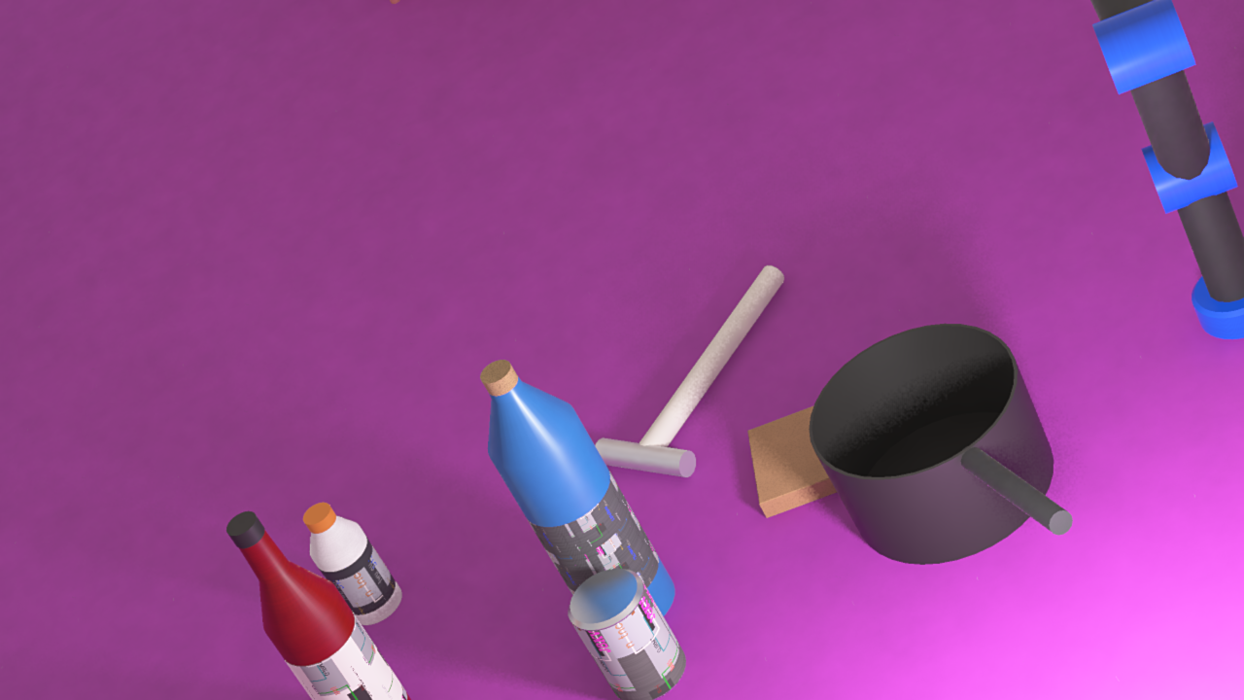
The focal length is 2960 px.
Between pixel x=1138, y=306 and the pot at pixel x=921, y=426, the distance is 0.8 feet.
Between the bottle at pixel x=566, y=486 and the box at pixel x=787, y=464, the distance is 0.9 feet.
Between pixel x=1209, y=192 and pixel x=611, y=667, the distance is 2.2 feet.
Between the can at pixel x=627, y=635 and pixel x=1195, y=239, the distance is 2.1 feet.
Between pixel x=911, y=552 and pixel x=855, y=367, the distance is 0.6 feet.
